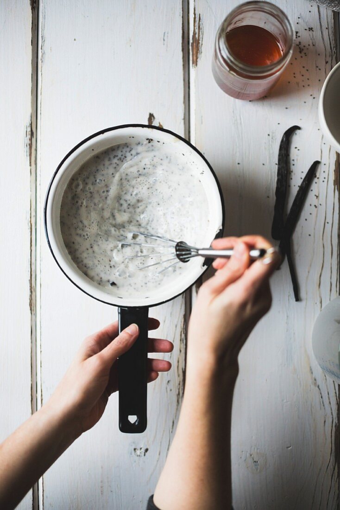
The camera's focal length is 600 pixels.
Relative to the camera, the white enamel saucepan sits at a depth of 22 inches.
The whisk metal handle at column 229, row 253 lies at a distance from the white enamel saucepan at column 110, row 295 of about 5 inches.
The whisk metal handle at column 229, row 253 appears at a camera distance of 19 inches.
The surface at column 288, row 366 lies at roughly 26 inches from the camera.
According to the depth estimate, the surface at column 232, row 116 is 25 inches from the camera.
